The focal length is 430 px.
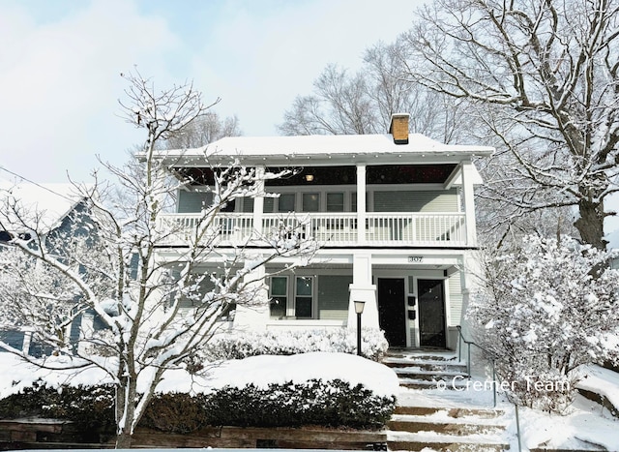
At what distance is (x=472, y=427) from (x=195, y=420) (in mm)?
4476

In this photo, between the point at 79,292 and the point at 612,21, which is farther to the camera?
the point at 612,21

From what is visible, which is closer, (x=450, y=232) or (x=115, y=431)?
(x=115, y=431)

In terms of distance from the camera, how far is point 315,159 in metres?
12.9

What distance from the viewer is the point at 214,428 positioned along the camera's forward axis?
661 centimetres

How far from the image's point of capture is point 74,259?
564cm

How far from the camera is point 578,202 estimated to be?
13102 mm

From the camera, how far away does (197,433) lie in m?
6.57

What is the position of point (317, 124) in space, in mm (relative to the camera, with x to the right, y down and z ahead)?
(550, -6798, 28703)

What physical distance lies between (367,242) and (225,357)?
5.13 m

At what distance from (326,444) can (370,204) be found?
9.66 meters

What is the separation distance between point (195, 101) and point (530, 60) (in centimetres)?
1155

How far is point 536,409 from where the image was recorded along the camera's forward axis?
7.59 meters

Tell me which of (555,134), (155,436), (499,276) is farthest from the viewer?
(555,134)

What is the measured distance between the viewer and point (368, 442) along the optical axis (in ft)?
21.0

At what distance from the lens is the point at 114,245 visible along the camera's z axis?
5.30 meters

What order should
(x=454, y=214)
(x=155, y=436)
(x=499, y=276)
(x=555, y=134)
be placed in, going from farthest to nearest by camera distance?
1. (x=555, y=134)
2. (x=454, y=214)
3. (x=499, y=276)
4. (x=155, y=436)

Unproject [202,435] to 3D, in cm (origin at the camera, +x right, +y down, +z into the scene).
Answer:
(-164, 320, 657)

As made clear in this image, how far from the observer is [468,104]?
15562mm

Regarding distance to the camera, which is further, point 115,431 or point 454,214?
point 454,214

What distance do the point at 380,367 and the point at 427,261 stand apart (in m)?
5.53

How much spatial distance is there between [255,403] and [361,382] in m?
1.63

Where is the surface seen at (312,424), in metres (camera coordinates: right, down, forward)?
(0.05, 3.05, 6.61)
